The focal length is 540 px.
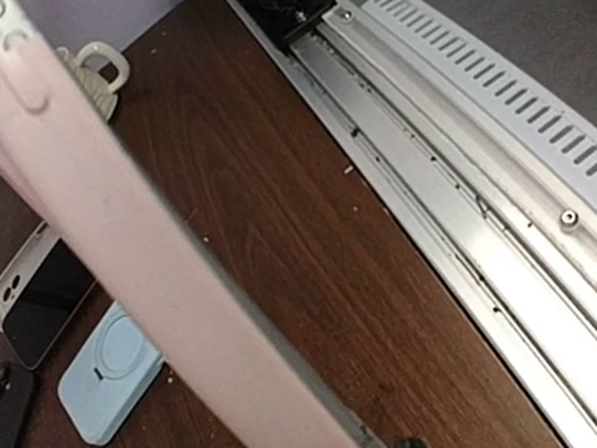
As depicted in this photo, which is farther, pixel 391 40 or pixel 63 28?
pixel 63 28

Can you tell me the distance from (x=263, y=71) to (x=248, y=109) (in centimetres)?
4.5

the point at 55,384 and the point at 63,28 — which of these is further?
the point at 63,28

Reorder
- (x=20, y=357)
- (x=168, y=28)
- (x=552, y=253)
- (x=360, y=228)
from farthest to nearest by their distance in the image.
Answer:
(x=168, y=28)
(x=20, y=357)
(x=360, y=228)
(x=552, y=253)

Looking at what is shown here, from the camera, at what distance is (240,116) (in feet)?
1.495

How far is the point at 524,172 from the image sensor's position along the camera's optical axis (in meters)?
0.294

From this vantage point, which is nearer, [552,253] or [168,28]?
[552,253]

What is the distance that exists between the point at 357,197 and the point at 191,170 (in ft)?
0.552

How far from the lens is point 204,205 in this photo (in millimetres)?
421

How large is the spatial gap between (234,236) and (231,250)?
0.040ft

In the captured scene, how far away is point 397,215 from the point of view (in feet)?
1.076

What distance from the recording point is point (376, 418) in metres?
0.273

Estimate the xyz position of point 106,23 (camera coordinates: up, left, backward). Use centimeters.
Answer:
(26.7, 26.3, -66.4)

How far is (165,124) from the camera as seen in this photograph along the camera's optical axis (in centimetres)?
51.1

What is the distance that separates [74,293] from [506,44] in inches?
15.74

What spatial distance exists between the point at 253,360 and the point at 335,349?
0.246 m

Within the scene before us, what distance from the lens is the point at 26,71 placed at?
2.20 inches

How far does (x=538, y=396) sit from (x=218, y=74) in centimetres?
40.6

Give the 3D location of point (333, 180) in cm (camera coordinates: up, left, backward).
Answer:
(3.0, -2.4, -36.7)

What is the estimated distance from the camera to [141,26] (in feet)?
2.255

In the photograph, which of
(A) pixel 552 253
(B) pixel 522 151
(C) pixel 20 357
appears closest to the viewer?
(A) pixel 552 253

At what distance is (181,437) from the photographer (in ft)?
1.071

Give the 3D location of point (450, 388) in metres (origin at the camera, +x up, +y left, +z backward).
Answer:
(-0.085, -0.077, -0.260)
